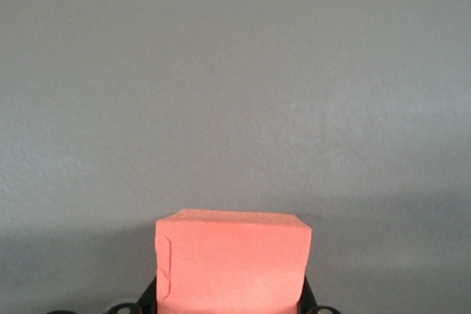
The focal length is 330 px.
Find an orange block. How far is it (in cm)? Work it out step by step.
Location: (232, 266)
Endpoints: (157, 289), (300, 293)
Size in pixels = √((300 - 157)² + (293 - 289)²) = 143 px
Actual size ≈ 5.5 cm
Distance = focal length × actual size / size in pixels = 330 × 5.5 / 143 = 12.7 cm
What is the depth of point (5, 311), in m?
0.177
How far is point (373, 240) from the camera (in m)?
0.199
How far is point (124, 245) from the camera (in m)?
0.185
